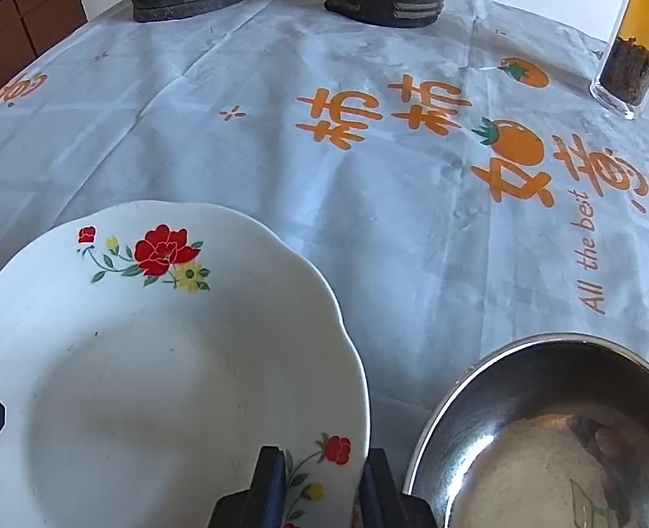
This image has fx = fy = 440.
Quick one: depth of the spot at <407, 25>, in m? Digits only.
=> 0.430
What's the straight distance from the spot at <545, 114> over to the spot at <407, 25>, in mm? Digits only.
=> 192
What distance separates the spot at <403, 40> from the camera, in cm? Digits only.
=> 40.5
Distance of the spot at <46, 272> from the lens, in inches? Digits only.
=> 6.3
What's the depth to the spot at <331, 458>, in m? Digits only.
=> 0.113
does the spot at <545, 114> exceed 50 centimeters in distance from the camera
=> no
